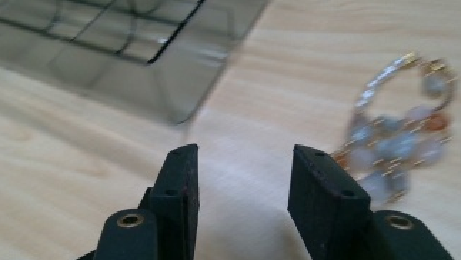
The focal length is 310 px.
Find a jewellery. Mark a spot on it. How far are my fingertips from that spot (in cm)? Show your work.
Where the fingertips would meet: at (243, 178), depth ≈ 11.2 cm
Jewellery: at (401, 132), depth ≈ 13.3 cm
Ahead = object depth − fingertip depth = 13.3 − 11.2 = 2.1 cm
Right of the fingertips ≈ 7.0 cm
Down from the fingertips ≈ -1.8 cm
Distance = √(ahead² + right² + down²) = √(2.1² + 7.0² + (-1.8)²) = 7.5 cm
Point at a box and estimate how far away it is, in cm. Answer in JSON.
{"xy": [132, 46], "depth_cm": 17.9}
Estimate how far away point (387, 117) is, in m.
0.14
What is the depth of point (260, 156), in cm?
13.3
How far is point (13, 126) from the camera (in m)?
0.16
